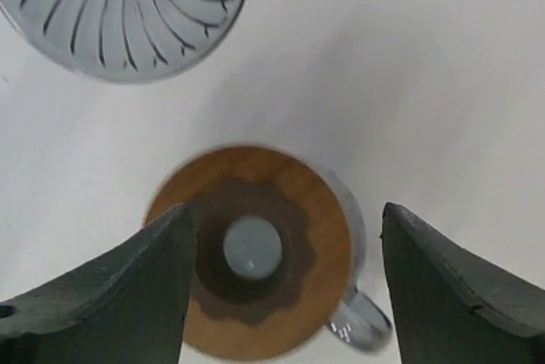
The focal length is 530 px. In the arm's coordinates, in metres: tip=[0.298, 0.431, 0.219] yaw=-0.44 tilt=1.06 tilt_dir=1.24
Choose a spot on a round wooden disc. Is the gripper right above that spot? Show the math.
Round wooden disc: pixel (226, 339)
Where the gripper would land: (323, 220)
Error right in the picture ≈ -0.045 m
Error up in the picture ≈ -0.053 m
Picture right, in the arm's axes = (cos(yaw), sin(yaw)) = (cos(-0.44), sin(-0.44)) = (0.905, -0.426)
Picture up, in the arm's axes = (-sin(yaw), cos(yaw)) = (0.426, 0.905)
Move = error right * picture right + error up * picture up = -0.045 * (0.905, -0.426) + (-0.053) * (0.426, 0.905) = (-0.063, -0.029) m
Target = tip + move = (0.298, 0.431) + (-0.063, -0.029) = (0.235, 0.402) m
Distance to move = sqrt((-0.063)^2 + (-0.029)^2) = 0.069 m
Lined up (within 0.02 m)? 0.069 >= 0.02, so no
